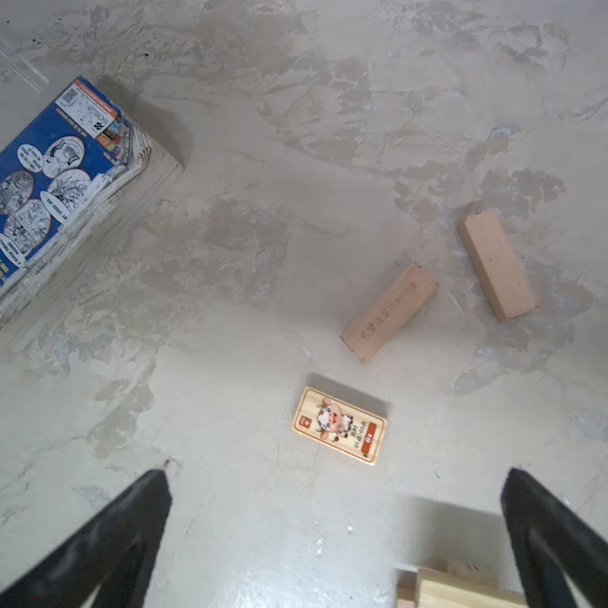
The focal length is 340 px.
Determine whether the printed block @ (338,426) or the plain bars @ (390,311) is closer to the gripper's fingertip.

the printed block

